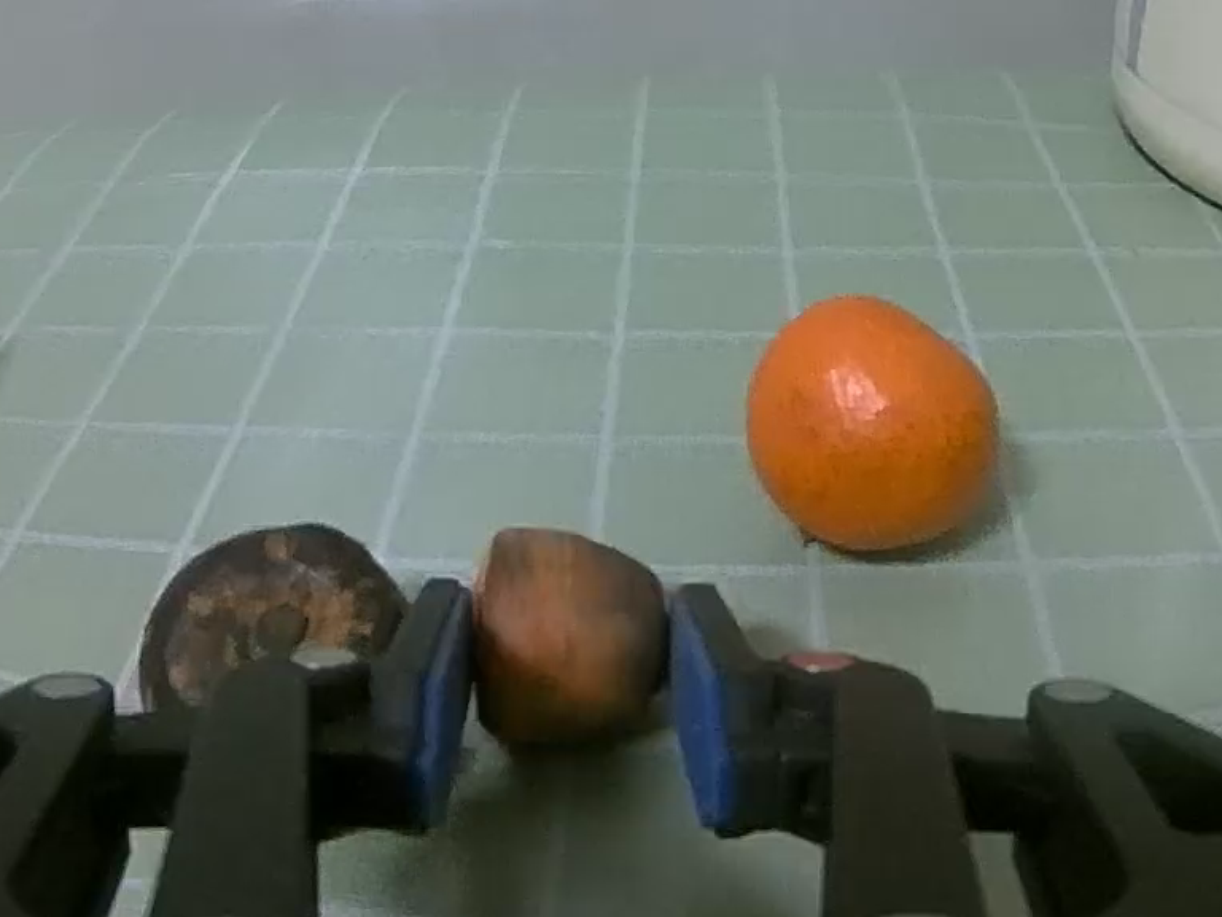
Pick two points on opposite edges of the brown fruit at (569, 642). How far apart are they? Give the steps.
True size ≈ 2.4 cm
Endpoints: (569, 532), (569, 744)
Apparent size = 744 − 532 = 212 px
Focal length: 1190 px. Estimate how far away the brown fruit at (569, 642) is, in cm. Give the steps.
Depth = focal length × true size / apparent size = 1190 × 2.4 / 212 = 13.5 cm
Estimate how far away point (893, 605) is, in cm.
17.9
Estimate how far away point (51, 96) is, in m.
0.43
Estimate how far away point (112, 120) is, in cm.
36.6
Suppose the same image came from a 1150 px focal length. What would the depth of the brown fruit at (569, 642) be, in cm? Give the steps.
Depth = focal length × true size / apparent size = 1150 × 2.4 / 212 = 13.0 cm
